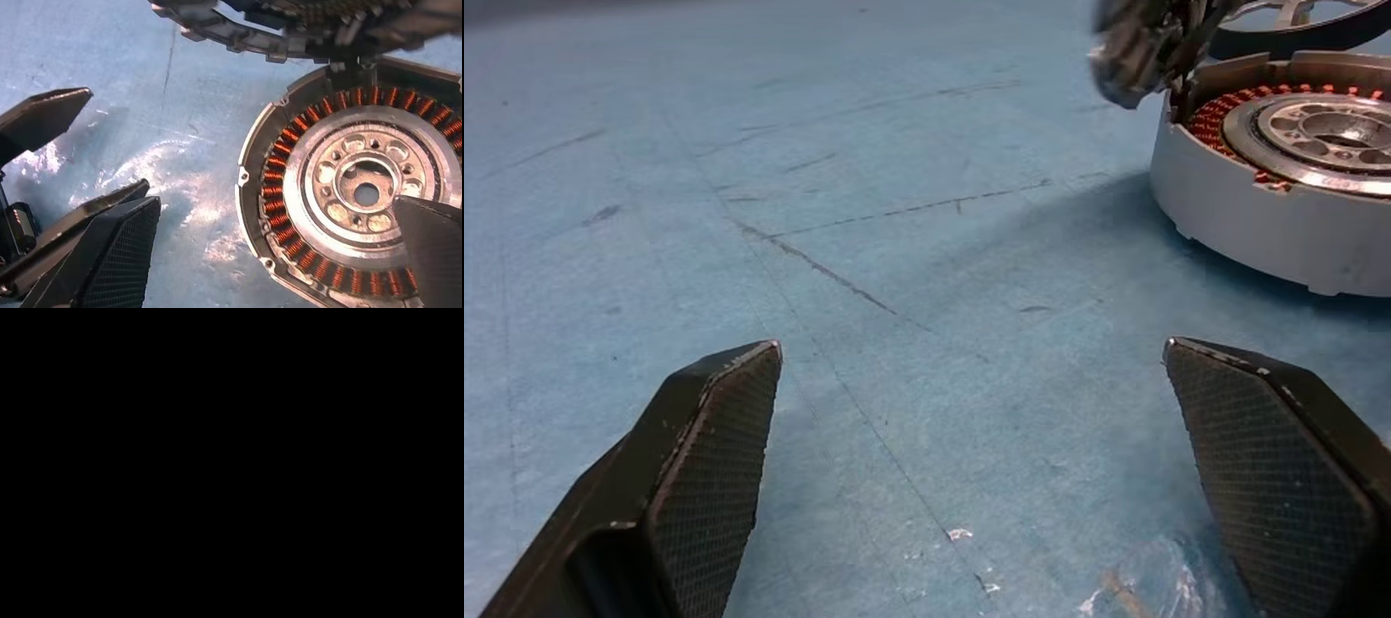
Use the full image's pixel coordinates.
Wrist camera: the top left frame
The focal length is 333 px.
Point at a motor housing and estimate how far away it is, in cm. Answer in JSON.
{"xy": [364, 194], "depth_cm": 13.4}
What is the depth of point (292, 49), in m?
0.114
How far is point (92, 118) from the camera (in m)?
0.232
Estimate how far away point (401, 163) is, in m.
0.128
